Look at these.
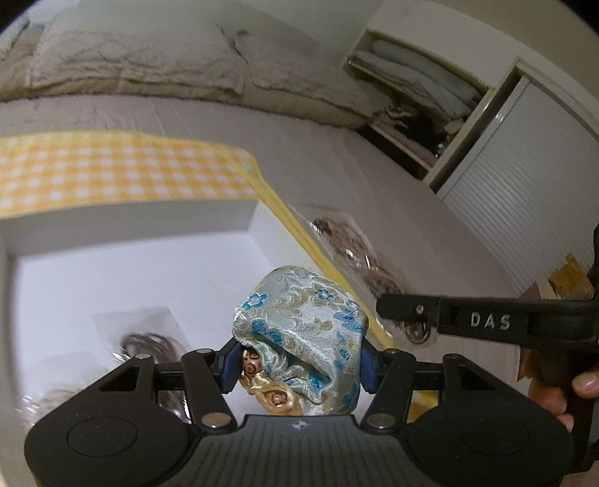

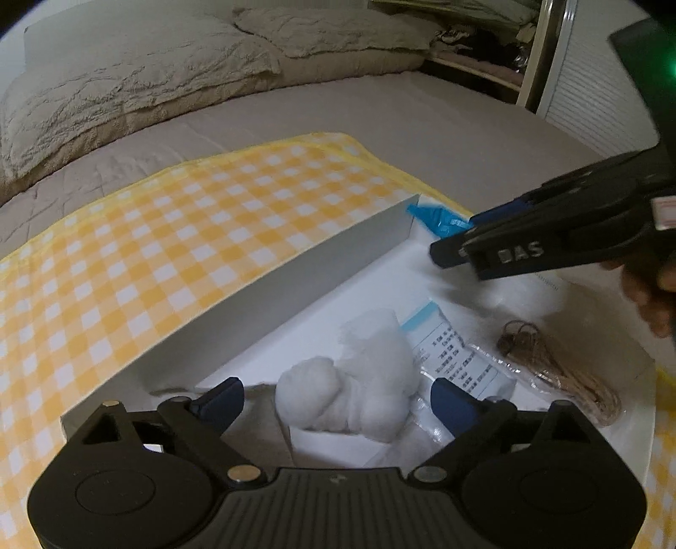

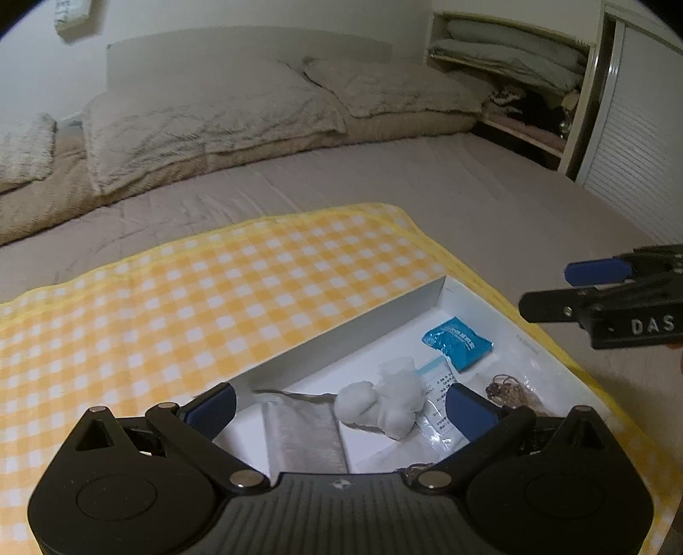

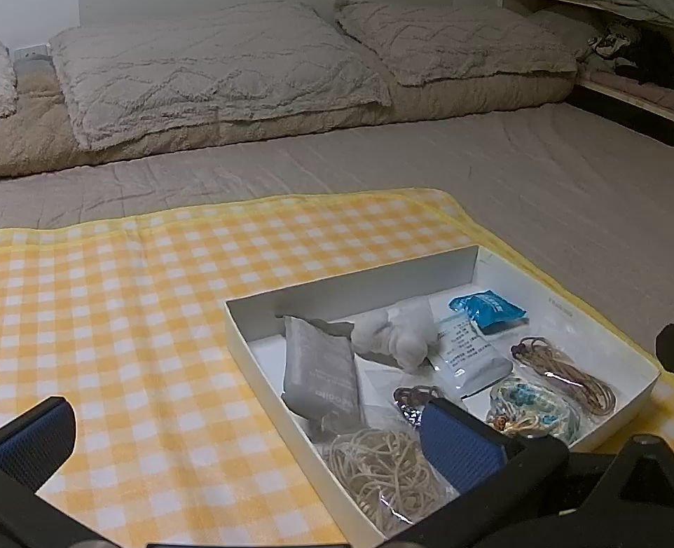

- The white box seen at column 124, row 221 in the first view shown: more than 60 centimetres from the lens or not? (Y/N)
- N
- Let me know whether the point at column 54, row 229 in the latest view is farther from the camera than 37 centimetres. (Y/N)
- Y
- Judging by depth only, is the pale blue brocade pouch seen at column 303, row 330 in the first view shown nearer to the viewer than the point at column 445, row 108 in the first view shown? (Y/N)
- Y
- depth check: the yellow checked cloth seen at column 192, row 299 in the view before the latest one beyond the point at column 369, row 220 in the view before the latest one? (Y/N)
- N
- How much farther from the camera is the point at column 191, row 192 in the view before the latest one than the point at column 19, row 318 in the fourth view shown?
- 10.8 centimetres
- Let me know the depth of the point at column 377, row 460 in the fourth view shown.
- approximately 35.3 centimetres
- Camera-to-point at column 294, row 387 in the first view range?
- approximately 11.4 centimetres
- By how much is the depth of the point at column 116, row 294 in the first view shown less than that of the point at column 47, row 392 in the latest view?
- 19.0 centimetres
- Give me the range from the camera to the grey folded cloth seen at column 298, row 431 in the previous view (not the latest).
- approximately 23.8 centimetres
